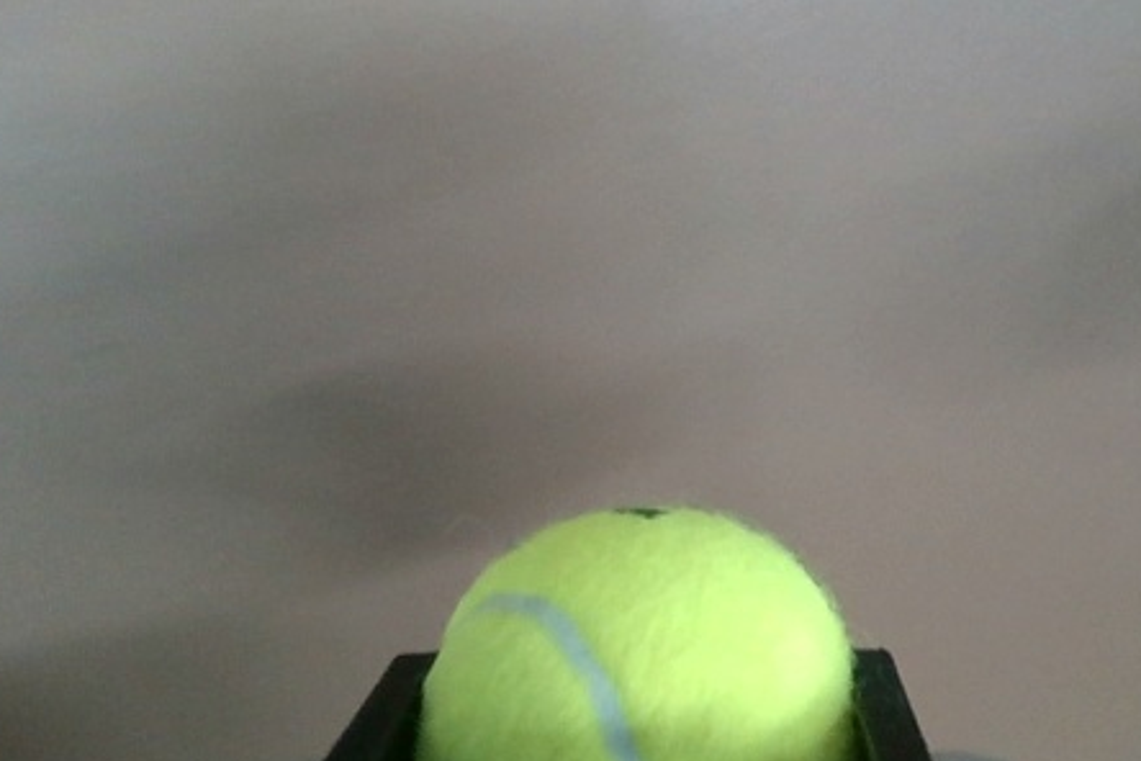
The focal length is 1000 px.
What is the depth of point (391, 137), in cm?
28.1
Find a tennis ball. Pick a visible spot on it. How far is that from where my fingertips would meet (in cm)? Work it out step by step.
Where the fingertips would meet: at (642, 690), depth ≈ 16.4 cm
Tennis ball: at (636, 754), depth ≈ 11.5 cm
Forward = object depth - fingertip depth = 11.5 - 16.4 = -4.9 cm
Right of the fingertips ≈ 0.2 cm
Down from the fingertips ≈ -1.0 cm
Total distance = √(forward² + right² + down²) = √((-4.9)² + 0.2² + (-1.0)²) = 5.0 cm
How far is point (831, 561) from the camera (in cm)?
34.4
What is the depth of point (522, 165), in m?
0.288
